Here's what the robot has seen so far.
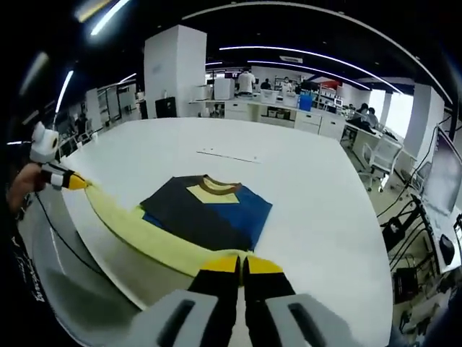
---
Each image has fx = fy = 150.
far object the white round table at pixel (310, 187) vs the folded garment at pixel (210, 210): The white round table.
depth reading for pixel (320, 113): 78.3 in.
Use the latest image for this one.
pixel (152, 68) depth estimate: 84.5 in.
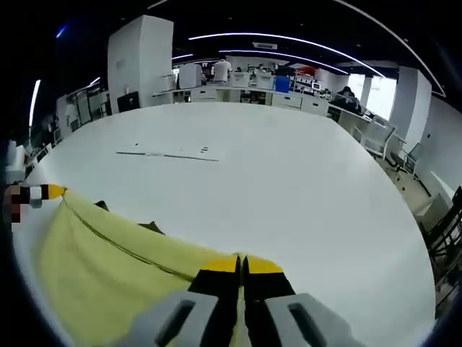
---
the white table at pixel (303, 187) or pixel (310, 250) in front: Pixel (310, 250).
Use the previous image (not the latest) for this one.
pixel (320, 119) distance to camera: 74.6 in.
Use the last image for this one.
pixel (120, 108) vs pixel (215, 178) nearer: Pixel (215, 178).
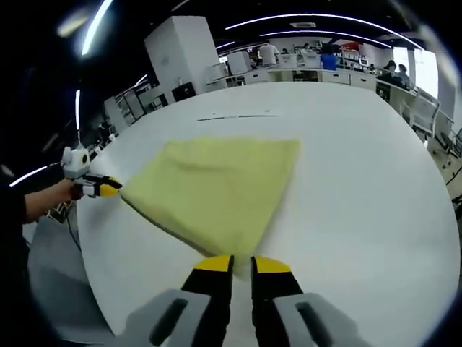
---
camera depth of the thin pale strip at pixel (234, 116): 16.6 in.
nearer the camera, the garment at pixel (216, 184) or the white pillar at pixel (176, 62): The garment.
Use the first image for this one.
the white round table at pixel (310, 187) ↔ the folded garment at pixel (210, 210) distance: 12.5 in.
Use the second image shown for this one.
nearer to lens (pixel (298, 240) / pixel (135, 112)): Pixel (298, 240).
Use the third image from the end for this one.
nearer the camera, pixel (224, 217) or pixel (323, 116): Pixel (224, 217).
